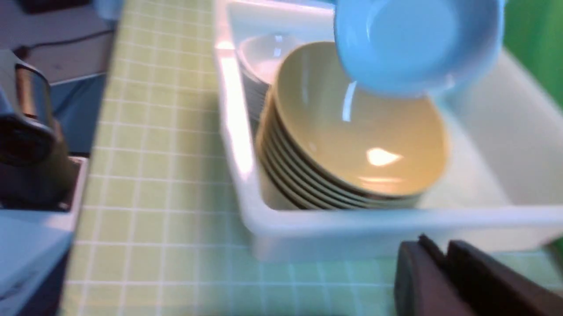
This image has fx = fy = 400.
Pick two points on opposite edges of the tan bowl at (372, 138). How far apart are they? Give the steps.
True size ≈ 21.9 cm
Edge pixels: (276, 78), (441, 174)
Apparent size = √((441 - 276)² + (174 - 78)²) = 191 px
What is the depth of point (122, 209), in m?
0.510
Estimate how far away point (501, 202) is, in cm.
67.4
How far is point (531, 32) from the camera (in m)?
0.707
